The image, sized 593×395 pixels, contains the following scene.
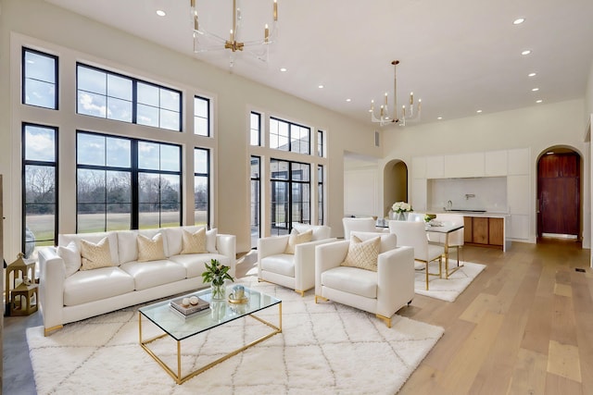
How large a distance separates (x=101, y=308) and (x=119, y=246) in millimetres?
881

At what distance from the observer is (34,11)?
3.68 meters

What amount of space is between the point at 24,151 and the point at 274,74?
13.6ft

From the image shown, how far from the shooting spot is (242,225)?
6039 mm

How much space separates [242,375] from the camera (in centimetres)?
208

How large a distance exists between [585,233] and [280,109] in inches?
302

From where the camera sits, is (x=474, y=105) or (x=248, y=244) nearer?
(x=248, y=244)

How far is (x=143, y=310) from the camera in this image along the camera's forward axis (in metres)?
2.44

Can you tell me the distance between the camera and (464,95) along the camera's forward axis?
6.79 metres

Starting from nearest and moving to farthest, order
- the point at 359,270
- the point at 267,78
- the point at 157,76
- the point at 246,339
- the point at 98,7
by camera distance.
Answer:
1. the point at 246,339
2. the point at 359,270
3. the point at 98,7
4. the point at 157,76
5. the point at 267,78

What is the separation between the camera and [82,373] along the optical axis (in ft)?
6.89

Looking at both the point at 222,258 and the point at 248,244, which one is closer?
the point at 222,258

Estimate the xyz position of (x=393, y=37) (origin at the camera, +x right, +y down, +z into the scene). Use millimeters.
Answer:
(1464, -2424, 4426)

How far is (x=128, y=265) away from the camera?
11.6 feet

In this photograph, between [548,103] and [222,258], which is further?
[548,103]

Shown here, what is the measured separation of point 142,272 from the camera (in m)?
3.25

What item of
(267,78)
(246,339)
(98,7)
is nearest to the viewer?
(246,339)

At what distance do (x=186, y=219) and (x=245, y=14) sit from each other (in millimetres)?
3327

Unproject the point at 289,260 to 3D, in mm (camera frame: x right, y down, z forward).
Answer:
(-91, 825, 3830)

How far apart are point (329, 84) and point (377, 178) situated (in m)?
4.85

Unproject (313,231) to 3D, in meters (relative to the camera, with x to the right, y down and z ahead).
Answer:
(0.25, 0.50, 4.25)

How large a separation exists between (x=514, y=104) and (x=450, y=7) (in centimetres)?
501

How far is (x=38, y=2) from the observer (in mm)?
3703
